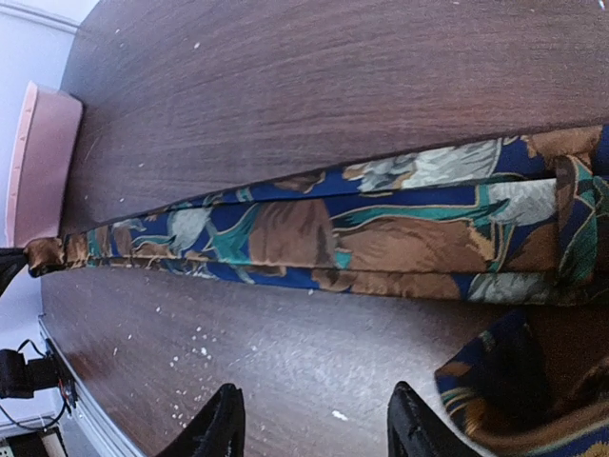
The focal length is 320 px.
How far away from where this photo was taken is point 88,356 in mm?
348

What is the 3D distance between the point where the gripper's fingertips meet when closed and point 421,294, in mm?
58

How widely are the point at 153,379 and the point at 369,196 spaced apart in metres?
0.247

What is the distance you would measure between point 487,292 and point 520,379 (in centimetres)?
3.8

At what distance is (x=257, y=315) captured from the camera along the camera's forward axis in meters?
0.174

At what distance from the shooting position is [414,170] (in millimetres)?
124

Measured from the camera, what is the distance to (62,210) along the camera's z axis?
0.413 meters

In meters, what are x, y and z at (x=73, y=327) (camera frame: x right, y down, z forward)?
(-0.360, 0.154, 0.386)

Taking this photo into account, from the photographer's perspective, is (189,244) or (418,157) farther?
(189,244)

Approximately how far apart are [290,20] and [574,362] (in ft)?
0.738

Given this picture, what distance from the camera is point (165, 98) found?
0.239 m

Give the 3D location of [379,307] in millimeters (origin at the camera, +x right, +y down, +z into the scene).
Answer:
(31, 35, 136)

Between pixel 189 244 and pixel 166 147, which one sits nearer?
pixel 189 244

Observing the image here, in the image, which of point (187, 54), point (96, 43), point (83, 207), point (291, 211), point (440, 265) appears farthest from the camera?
point (96, 43)

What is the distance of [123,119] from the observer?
11.27 inches

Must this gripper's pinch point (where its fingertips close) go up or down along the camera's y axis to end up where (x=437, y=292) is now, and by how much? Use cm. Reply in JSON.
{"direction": "up", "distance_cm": 2.9}

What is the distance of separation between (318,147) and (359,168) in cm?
2.7

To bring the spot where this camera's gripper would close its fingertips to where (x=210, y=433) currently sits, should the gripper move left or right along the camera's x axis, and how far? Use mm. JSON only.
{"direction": "left", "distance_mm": 25}

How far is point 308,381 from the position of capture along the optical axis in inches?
6.08

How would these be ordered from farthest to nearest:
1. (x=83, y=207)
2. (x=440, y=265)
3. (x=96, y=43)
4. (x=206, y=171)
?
(x=96, y=43) → (x=83, y=207) → (x=206, y=171) → (x=440, y=265)

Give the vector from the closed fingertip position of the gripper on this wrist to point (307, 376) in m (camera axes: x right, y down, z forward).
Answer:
(-0.002, 0.023, 0.063)

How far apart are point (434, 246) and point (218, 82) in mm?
174

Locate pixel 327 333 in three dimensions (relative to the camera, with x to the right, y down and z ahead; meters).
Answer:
(0.009, 0.051, 0.149)

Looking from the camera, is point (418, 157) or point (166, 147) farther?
point (166, 147)

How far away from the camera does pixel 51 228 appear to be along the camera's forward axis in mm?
401

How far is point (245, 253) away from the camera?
161mm

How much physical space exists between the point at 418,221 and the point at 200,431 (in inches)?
3.95
